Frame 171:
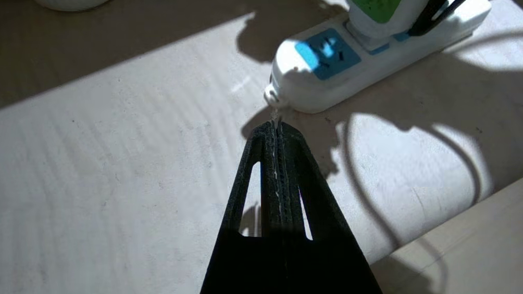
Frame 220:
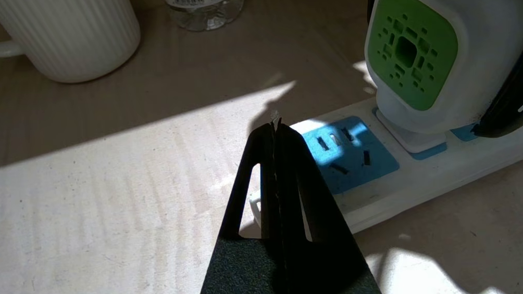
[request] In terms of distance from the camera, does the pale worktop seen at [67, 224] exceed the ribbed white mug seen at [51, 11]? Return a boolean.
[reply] False
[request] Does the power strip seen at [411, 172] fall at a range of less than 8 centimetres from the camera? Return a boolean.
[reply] False
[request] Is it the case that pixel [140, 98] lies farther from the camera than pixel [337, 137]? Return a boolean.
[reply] True
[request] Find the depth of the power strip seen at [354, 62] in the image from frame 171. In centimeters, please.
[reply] 23.4 centimetres
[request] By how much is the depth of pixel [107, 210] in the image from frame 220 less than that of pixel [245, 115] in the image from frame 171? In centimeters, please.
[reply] 5.2 centimetres
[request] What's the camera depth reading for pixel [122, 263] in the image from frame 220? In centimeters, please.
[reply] 17.6 centimetres
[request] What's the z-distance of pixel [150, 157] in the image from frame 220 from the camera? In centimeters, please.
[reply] 21.6 centimetres
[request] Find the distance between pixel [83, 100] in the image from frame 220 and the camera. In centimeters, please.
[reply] 25.7 centimetres
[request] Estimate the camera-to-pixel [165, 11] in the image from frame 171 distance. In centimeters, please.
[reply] 28.7 centimetres
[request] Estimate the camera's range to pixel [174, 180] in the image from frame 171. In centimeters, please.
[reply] 22.5 centimetres
